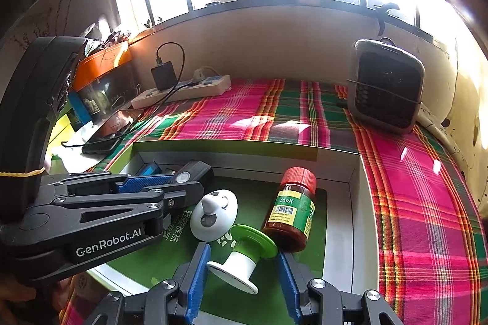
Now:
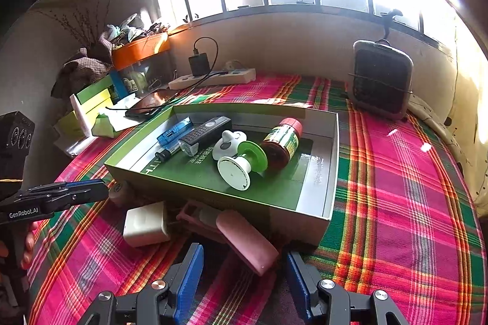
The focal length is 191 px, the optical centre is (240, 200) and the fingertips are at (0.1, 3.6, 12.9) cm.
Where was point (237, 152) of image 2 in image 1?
[229, 235]
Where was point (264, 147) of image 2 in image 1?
[271, 232]
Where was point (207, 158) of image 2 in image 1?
[185, 231]
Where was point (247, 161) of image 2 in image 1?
[248, 258]
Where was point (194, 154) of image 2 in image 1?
[168, 226]
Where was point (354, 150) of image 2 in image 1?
[373, 196]
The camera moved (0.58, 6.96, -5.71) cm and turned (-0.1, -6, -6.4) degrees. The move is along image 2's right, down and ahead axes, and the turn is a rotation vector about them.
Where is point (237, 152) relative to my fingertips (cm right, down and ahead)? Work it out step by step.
In image 1: (229, 235)
Lens distortion: small
Without the rotation = (229, 235) rotated by (0.1, 6, 6.4) degrees = (245, 234)
Disparity in y = 234 - 152 = 82 px
Pixels from centre = 234 - 200 = 34 px
Depth = (focal length * move down - pixels from centre * move ahead) / disparity = (191 * 6.96 - 34 * (-5.71)) / 82 = (1329.36 - (-194.14)) / 82 = 1523.5 / 82 = 18.6 cm
Right of the camera: about -0.3 cm
Down from the camera: about -4.8 cm
From the fingertips = (right, down, depth) - fingertips = (-0.3, -4.8, 18.6) - (0.1, 3.6, 12.9) = (-0.4, -8.4, 5.7) cm
If I closed now, would that point be between the fingertips? no
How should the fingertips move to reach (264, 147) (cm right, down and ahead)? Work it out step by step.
In image 1: (271, 232)
Lens distortion: small
Without the rotation = (271, 232) rotated by (0.1, 6, 6.4) degrees = (288, 237)
Disparity in y = 237 - 147 = 90 px
Pixels from centre = 237 - 200 = 37 px
Depth = (focal length * move down - pixels from centre * move ahead) / disparity = (191 * 6.96 - 37 * (-5.71)) / 90 = (1329.36 - (-211.27)) / 90 = 1540.63 / 90 = 17.1 cm
Right of the camera: about 2.2 cm
Down from the camera: about -4.9 cm
From the fingertips = (right, down, depth) - fingertips = (2.2, -4.9, 17.1) - (0.1, 3.6, 12.9) = (2.1, -8.5, 4.2) cm
If I closed now, would that point be between the fingertips? no
